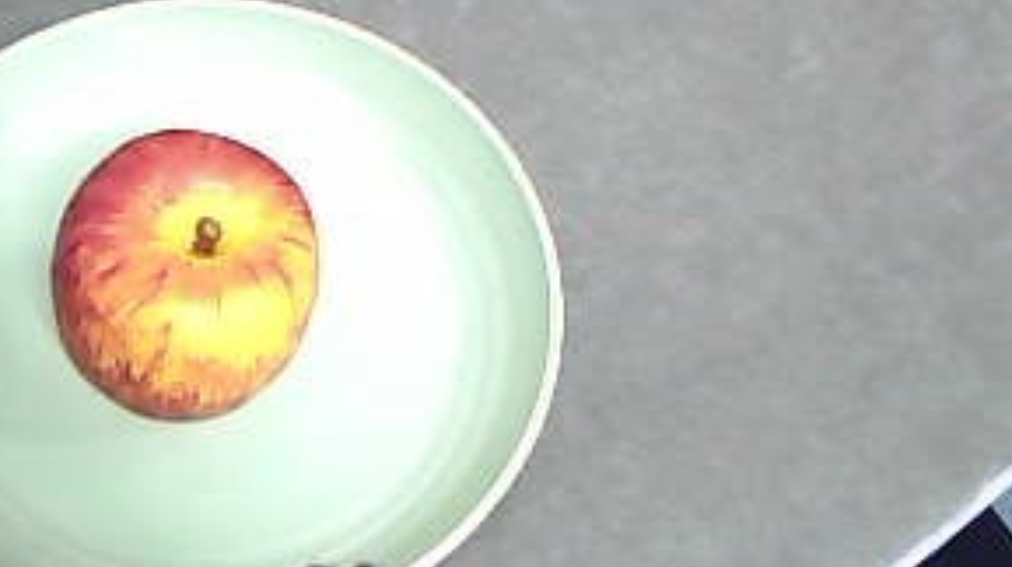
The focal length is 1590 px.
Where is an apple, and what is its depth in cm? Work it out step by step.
Position in the image: (190, 271)
Endpoints: (185, 131), (185, 418)
Size in the image = 418 − 131 = 287 px
Real size ≈ 7.5 cm
Depth = focal length × real size / size in the image = 1590 × 7.5 / 287 = 41.6 cm
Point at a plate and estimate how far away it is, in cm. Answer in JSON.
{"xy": [414, 330], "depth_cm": 45.8}
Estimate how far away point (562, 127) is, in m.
0.502
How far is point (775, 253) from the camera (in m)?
0.486
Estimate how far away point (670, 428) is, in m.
0.458
